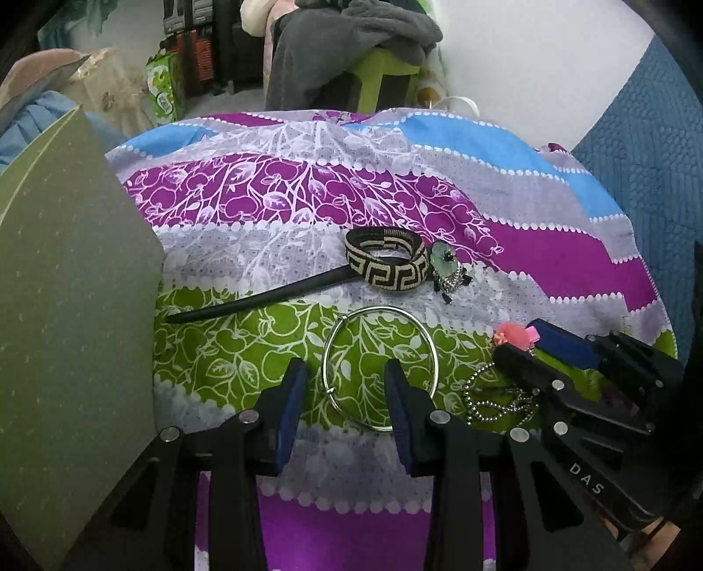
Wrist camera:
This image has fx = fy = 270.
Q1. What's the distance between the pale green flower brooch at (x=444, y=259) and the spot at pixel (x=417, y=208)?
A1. Best guess: 4.7 centimetres.

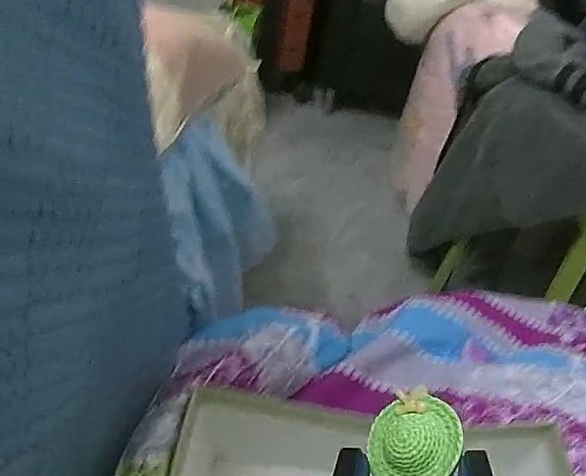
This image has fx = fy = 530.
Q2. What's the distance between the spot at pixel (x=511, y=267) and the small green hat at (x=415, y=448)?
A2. Best guess: 105.2 centimetres.

